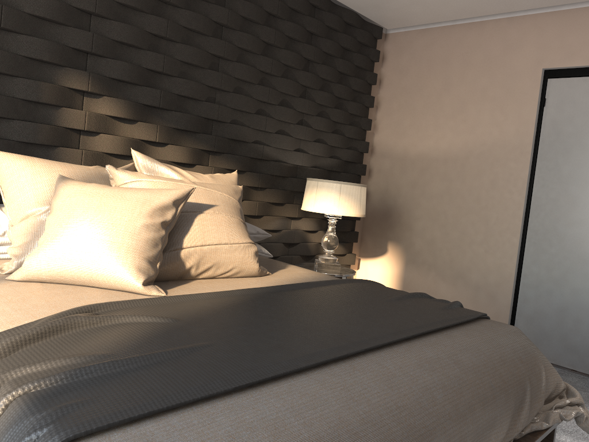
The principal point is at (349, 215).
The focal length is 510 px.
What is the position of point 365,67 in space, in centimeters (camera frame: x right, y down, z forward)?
(13, -126, 428)

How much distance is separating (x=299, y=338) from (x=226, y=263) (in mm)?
790

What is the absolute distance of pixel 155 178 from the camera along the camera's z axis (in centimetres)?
211

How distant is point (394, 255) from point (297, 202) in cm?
106

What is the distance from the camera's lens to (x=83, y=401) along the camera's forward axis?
959 mm

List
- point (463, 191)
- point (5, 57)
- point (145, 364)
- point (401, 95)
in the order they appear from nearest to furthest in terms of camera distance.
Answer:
point (145, 364) → point (5, 57) → point (463, 191) → point (401, 95)

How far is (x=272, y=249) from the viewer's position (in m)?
3.72

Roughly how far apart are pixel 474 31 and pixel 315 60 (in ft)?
4.26

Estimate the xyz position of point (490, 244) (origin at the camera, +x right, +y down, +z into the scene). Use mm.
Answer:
(1076, 221, 3867)

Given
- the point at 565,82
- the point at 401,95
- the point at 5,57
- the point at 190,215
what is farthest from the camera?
the point at 401,95

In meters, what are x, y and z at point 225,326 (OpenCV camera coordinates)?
(-0.35, 0.31, 1.42)

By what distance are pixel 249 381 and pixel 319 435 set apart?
197mm

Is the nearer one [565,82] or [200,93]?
[200,93]

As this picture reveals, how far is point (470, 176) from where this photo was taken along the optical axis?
400cm

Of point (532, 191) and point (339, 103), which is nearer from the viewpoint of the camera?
point (532, 191)

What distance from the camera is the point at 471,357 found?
5.44 ft

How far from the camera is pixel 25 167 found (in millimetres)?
1971

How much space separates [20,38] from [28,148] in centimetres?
51

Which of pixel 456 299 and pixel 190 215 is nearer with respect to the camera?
pixel 190 215

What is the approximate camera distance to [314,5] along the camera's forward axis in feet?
12.4

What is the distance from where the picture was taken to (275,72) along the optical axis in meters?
3.54

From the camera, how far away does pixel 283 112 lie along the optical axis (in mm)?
3644

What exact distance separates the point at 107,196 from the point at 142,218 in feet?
0.51
